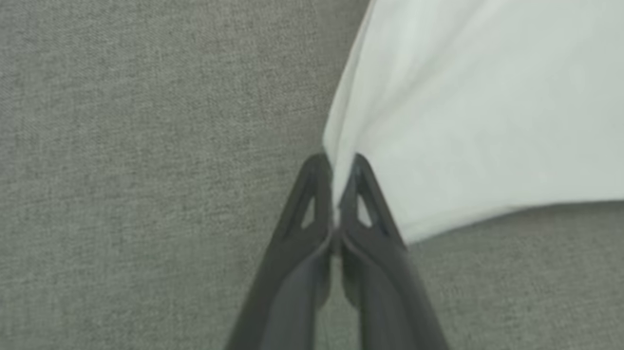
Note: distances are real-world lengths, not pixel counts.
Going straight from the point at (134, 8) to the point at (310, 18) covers 6.4 cm.
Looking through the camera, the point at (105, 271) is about 13.7 cm away.
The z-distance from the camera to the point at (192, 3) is 16.4 cm.
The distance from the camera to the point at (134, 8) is 16.4 cm.
